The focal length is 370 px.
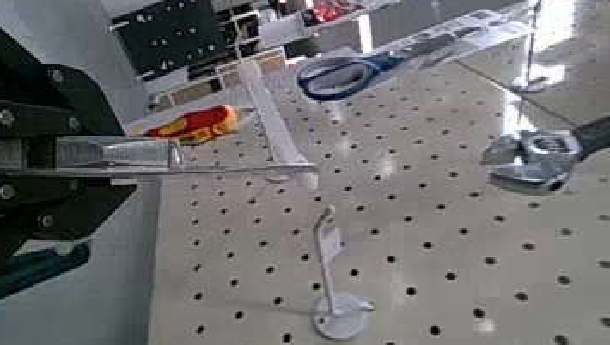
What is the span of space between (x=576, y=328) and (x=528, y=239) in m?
0.064

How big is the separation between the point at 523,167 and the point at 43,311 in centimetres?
42.5

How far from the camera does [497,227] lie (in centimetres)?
27.6

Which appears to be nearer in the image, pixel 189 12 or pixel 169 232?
pixel 169 232

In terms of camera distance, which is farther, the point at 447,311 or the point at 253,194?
the point at 253,194

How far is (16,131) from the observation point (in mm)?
90

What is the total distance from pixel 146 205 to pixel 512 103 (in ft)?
1.413

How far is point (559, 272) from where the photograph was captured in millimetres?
242

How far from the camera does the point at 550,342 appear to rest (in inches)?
8.33

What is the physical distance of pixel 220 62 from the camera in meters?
5.198

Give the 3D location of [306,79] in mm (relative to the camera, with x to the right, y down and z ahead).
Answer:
(1, -83, 329)

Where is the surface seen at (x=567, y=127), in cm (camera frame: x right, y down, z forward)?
(23.8, -4.1, 34.5)

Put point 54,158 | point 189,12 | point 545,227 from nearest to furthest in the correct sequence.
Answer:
point 54,158 → point 545,227 → point 189,12

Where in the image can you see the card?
(231, 169)

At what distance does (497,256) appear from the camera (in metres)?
0.259

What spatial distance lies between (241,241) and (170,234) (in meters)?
0.077

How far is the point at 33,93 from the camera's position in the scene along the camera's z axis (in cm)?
10.5

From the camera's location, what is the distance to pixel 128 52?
425.0 centimetres
